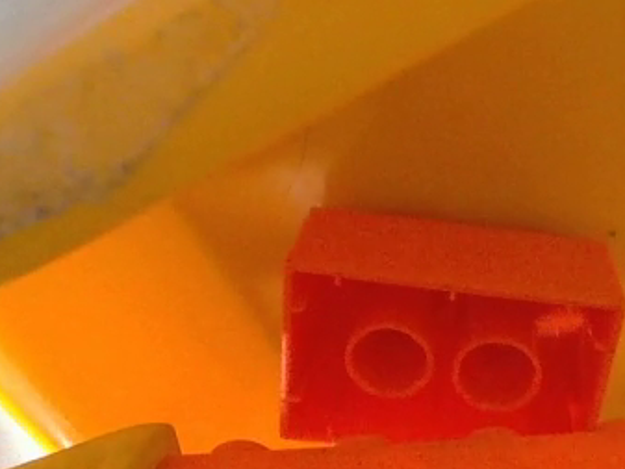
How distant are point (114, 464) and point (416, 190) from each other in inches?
2.33

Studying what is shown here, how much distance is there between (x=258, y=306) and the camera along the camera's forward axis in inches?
5.10

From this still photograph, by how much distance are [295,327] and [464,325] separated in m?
0.025

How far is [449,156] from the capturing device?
0.113 metres

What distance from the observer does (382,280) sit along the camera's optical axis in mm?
103

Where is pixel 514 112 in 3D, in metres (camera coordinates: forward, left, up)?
(0.109, -0.031, 0.019)

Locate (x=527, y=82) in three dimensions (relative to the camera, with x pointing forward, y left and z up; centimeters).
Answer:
(10.6, -3.3, 2.3)

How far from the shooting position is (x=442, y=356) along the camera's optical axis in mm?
108

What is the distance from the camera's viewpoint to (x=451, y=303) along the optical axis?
0.106 metres

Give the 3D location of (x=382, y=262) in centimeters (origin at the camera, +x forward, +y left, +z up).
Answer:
(10.6, -1.0, -0.4)

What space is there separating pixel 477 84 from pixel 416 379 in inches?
1.77

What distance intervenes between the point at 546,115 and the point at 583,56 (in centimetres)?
1.1

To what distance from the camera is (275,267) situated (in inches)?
4.98

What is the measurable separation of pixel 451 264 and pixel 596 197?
0.096ft

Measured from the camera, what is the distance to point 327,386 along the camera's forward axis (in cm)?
11.3

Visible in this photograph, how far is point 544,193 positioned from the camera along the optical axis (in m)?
0.115

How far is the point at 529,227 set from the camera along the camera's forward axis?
0.385 feet

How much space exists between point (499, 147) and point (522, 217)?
1.3 centimetres
